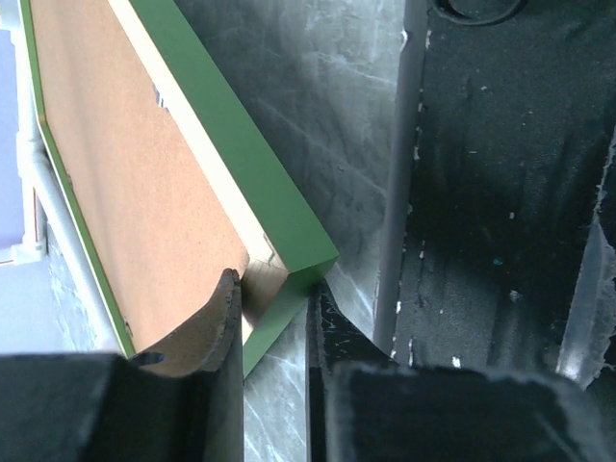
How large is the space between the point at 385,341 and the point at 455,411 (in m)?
0.151

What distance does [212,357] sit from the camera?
76mm

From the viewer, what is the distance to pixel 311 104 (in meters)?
0.188

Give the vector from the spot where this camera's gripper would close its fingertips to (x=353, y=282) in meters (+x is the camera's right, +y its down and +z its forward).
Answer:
(0.029, 0.005, 0.037)

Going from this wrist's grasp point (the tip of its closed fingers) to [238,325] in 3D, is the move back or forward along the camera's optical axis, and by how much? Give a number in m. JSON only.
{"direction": "back", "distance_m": 0.054}

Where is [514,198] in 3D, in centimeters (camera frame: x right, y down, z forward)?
(6.3, -1.0, 12.8)

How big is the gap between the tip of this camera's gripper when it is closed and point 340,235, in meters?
0.048

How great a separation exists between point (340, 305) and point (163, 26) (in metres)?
0.143

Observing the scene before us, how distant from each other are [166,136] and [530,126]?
0.167 metres

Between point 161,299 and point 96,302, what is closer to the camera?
point 161,299

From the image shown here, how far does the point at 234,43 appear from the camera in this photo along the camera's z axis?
22.2 centimetres

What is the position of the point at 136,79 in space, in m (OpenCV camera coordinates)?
(-0.099, -0.087, 0.236)

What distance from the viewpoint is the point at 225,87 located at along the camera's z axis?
0.523 feet

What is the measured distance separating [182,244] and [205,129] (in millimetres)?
101

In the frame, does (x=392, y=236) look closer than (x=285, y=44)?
Yes

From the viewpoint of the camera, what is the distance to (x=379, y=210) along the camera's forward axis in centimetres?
16.9

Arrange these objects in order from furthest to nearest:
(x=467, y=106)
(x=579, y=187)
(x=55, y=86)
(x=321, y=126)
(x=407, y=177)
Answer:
(x=55, y=86), (x=321, y=126), (x=407, y=177), (x=467, y=106), (x=579, y=187)

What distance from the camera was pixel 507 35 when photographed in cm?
12.2

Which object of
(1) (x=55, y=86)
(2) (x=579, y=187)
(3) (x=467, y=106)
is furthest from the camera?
(1) (x=55, y=86)

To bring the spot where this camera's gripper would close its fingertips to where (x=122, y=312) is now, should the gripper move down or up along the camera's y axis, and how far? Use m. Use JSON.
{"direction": "down", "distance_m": 0.060}

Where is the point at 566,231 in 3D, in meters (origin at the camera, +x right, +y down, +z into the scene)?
(0.073, 0.000, 0.118)

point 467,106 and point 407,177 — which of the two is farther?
point 407,177

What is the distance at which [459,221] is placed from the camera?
14.3 centimetres

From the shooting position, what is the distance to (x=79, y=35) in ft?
1.034

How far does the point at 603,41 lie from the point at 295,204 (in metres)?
0.093

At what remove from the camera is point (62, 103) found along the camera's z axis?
0.422 m

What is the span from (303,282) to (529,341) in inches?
2.92
